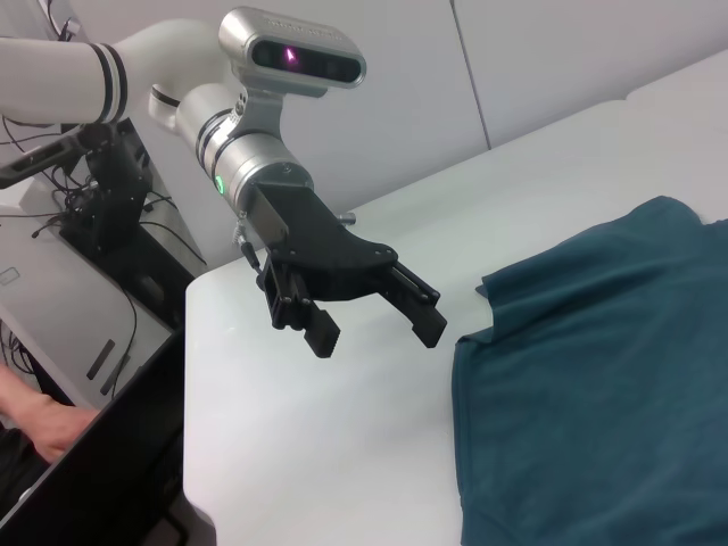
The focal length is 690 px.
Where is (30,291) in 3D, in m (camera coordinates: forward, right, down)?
(1.682, -0.825, 0.041)

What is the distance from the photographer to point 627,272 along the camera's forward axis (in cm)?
52.9

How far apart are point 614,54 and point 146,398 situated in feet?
2.070

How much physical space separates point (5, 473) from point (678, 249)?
0.867m

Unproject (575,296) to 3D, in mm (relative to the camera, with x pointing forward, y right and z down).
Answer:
(532, 157, 16)

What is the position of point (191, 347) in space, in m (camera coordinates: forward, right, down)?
(0.705, -0.183, 0.074)

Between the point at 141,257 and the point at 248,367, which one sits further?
the point at 141,257

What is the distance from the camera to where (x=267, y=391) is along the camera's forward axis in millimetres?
589

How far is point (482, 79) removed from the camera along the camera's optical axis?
76.9 cm

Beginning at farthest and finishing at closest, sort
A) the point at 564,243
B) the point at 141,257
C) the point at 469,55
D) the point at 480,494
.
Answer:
the point at 141,257
the point at 469,55
the point at 564,243
the point at 480,494

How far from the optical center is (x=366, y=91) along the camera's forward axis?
75.4 cm

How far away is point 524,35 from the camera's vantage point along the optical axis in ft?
2.462

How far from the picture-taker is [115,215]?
157.8 centimetres

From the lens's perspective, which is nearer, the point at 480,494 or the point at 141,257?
the point at 480,494

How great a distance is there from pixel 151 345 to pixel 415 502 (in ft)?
5.302

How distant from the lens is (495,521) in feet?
1.307

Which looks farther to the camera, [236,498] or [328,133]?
[328,133]

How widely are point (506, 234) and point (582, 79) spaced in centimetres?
25.1

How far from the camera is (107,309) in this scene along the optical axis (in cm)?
183.3

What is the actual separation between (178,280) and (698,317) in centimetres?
154.3

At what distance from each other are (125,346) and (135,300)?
5.27 inches

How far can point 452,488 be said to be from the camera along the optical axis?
0.431 m

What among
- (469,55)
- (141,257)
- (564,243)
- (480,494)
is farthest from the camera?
(141,257)
